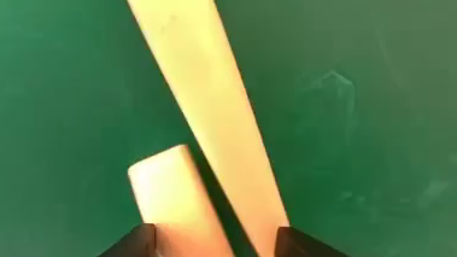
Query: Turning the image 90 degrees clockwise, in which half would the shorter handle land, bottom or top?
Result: top
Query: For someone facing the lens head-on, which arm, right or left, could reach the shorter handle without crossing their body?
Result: right
